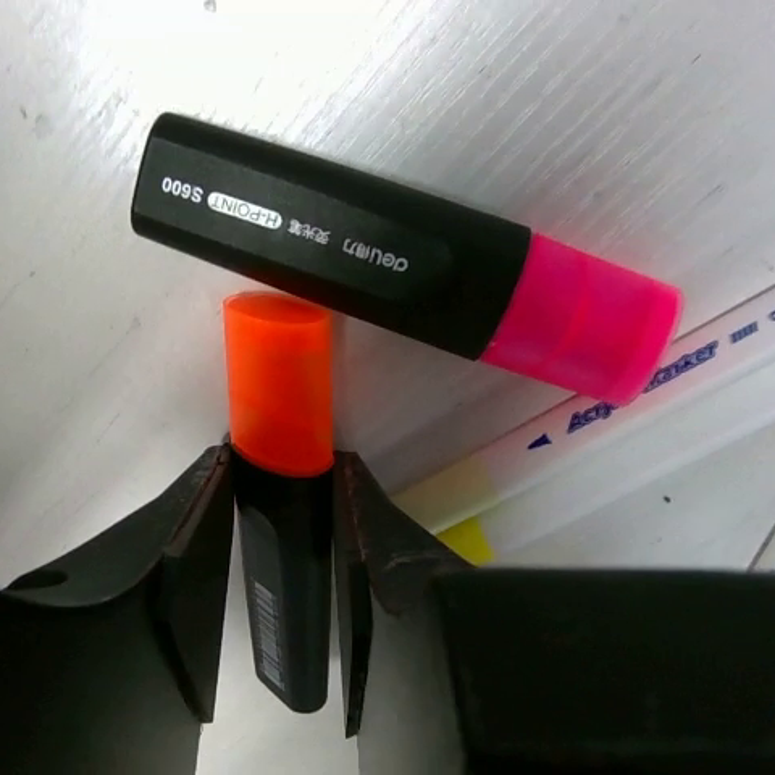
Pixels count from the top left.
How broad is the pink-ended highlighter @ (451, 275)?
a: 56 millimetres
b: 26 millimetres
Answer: b: 26 millimetres
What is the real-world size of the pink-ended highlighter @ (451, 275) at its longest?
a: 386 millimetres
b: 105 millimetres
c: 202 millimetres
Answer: b: 105 millimetres
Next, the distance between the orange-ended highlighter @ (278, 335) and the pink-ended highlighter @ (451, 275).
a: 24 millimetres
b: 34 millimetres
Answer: b: 34 millimetres
